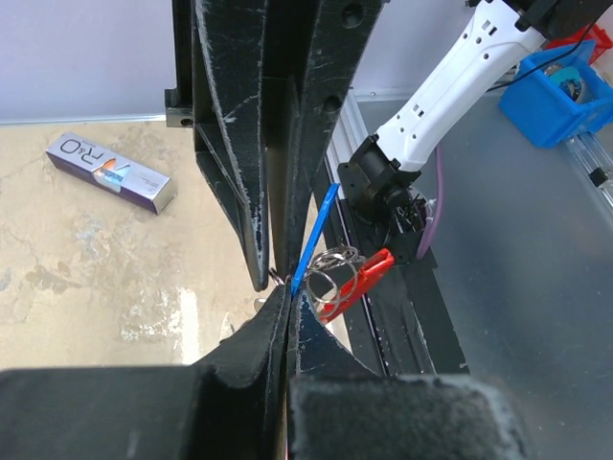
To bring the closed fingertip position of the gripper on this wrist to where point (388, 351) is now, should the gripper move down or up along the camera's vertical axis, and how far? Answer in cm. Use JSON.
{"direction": "down", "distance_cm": 13.7}

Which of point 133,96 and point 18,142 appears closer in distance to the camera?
point 18,142

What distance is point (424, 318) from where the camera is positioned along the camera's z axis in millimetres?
534

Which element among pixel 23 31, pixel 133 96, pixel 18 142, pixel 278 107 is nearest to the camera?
pixel 278 107

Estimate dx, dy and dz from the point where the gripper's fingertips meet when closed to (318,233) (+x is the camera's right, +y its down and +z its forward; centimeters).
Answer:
(1.0, -2.4, -1.0)

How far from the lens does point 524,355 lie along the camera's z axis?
0.524 meters

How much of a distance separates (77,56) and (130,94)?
97 mm

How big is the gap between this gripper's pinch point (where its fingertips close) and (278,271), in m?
0.021

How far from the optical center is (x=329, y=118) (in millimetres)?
142

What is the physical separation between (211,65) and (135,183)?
1.566 ft

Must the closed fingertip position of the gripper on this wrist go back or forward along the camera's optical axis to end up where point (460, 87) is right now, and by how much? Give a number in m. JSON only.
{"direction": "forward", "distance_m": 0.254}

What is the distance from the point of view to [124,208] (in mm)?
564

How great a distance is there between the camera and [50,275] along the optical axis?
499mm

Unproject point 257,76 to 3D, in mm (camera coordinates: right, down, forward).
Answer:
(-19, -54, 127)

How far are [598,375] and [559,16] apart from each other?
47.5 centimetres

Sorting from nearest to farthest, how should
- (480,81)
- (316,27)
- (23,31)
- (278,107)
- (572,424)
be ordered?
(316,27) < (278,107) < (480,81) < (572,424) < (23,31)

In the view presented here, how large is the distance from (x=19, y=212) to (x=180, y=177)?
0.231 metres

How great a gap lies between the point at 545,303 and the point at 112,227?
0.665m

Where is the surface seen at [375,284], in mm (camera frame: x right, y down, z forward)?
(94, 76, 554)

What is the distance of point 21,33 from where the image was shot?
1.807ft

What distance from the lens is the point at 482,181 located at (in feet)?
2.235

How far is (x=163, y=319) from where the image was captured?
1.612 ft

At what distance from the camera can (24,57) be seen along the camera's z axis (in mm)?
580

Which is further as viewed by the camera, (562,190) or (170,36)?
(562,190)

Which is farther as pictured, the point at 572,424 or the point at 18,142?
the point at 18,142

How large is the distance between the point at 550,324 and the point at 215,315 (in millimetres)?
491

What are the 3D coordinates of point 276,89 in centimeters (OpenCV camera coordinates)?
(-1.4, -5.5, 14.3)
